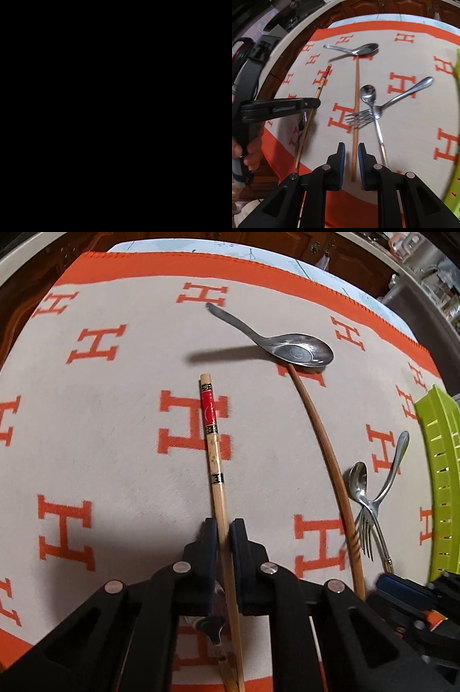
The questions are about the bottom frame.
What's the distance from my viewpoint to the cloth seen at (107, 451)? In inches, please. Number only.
4.8
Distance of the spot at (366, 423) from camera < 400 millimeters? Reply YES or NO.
YES
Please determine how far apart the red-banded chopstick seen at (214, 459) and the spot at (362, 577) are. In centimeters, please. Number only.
15.0
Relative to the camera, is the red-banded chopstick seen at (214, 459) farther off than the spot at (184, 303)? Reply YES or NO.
NO
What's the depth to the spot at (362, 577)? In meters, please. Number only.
0.134
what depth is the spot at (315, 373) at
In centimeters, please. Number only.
17.3
